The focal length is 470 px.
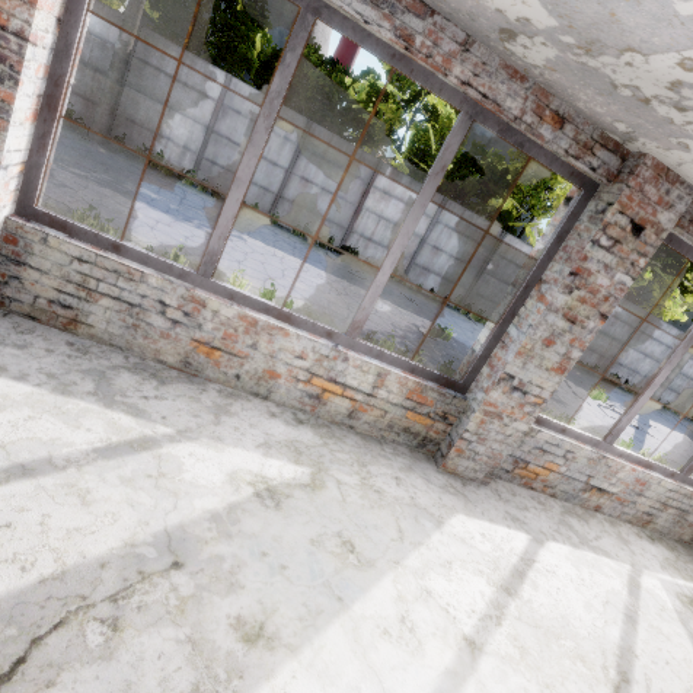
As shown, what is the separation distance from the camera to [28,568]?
7.02 ft

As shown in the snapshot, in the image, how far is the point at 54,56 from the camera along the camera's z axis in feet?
10.2

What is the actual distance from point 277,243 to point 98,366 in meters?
11.7

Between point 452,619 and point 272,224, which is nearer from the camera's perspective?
point 452,619

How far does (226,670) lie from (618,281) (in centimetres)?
384

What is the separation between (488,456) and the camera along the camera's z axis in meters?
4.44

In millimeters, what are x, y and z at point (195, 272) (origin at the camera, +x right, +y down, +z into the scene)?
(-1169, -582, 3777)

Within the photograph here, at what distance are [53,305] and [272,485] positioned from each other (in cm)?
213

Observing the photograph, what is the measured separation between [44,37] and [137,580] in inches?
123

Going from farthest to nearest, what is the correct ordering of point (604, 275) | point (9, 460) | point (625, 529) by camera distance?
point (625, 529) → point (604, 275) → point (9, 460)

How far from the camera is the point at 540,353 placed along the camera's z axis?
4.00m

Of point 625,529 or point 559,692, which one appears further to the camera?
point 625,529

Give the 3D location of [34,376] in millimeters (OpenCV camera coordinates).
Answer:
(-1998, 190, 3186)

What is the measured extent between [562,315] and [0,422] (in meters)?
3.99

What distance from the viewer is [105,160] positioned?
45.5ft

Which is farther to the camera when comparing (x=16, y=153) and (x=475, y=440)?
(x=475, y=440)

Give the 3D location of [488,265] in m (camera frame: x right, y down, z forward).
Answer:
(6.04, -3.42, 19.19)

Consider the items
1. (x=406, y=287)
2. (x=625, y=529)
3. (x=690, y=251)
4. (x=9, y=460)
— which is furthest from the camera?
(x=406, y=287)

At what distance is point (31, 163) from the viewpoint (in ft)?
11.0

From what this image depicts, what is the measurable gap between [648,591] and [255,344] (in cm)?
432

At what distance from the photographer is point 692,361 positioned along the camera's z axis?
74.0 ft

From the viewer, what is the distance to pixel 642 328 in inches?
841

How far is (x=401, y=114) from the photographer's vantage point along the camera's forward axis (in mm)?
18547
